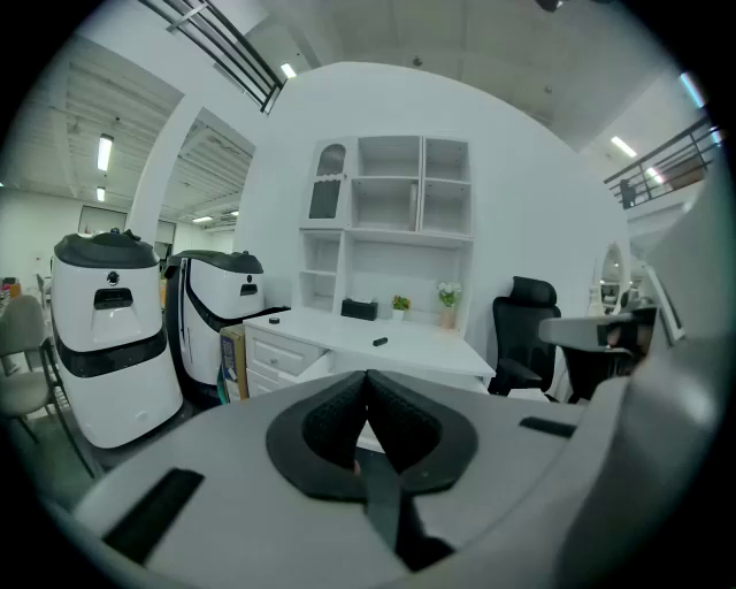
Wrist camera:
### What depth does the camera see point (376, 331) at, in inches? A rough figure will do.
32 in

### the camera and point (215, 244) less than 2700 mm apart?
No

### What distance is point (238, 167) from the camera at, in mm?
1939 mm

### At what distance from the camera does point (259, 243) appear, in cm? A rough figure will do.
136 cm

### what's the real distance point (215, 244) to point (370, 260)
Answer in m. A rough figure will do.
5.00 m

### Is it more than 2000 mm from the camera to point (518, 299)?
No

